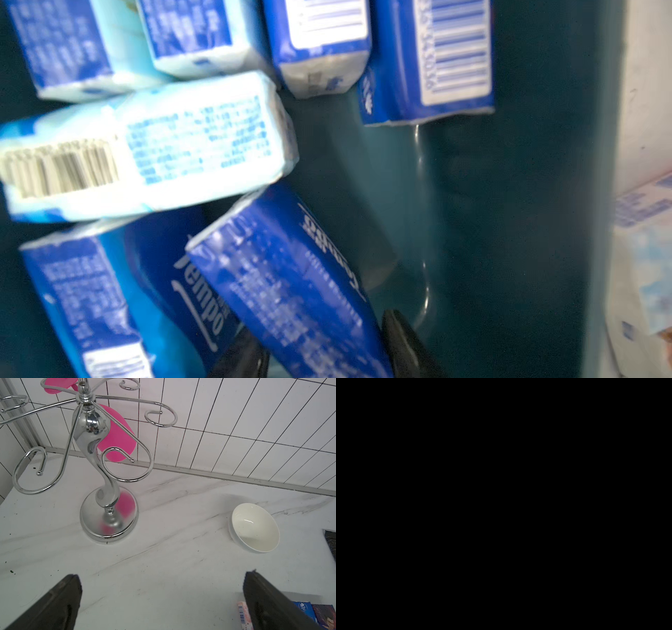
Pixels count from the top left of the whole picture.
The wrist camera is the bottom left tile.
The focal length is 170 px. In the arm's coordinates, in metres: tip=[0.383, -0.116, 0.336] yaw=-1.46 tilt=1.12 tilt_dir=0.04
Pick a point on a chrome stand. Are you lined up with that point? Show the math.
Chrome stand: at (107, 498)
Where the gripper would land if it went straight down: (132, 609)
Offset right in the picture ≈ -0.071 m
Offset up in the picture ≈ 0.182 m
Picture right, in the arm's axes = (cos(yaw), sin(yaw)) = (cos(-1.46), sin(-1.46)) = (0.111, -0.994)
Picture up, in the arm's axes = (-sin(yaw), cos(yaw)) = (0.994, 0.111)
Move = offset right * picture right + offset up * picture up = -0.071 * (0.111, -0.994) + 0.182 * (0.994, 0.111) = (0.173, 0.091) m
Target = tip + move = (0.383, -0.116) + (0.173, 0.091) = (0.556, -0.025) m
Length of the move = sqrt(0.173^2 + 0.091^2) = 0.195 m
Lined up (within 0.02 m)? 0.195 >= 0.02, so no
